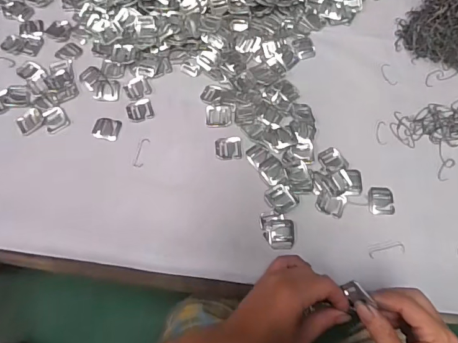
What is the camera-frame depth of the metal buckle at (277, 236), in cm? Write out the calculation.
Edges: (279, 217), (279, 250)
Actual size across the line of sight ≈ 4.0 cm
Apparent size = 250 − 217 = 33 px
Focal length ≈ 410 px
Distance from the camera = focal length × actual size ÷ apparent size = 410 × 4.0 ÷ 33 = 49.7 cm
